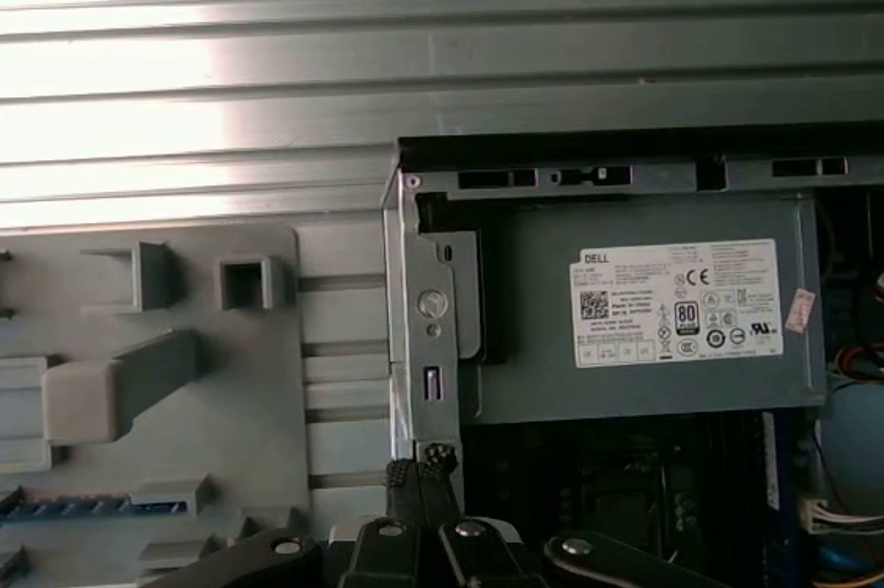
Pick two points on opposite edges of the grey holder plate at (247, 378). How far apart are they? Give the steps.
Real size ≈ 20.7 cm
Edges: (99, 232), (121, 582)
Size in the image = √((121 - 99)² + (582 - 232)²) = 351 px
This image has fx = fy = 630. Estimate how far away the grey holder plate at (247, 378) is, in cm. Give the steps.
Distance from the camera = focal length × real size / size in the image = 630 × 20.7 / 351 = 37.2 cm
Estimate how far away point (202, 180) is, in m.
0.380
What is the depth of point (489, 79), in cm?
38.6
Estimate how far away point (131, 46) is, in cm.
38.2
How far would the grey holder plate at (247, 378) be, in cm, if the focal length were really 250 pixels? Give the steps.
Distance from the camera = focal length × real size / size in the image = 250 × 20.7 / 351 = 14.7 cm
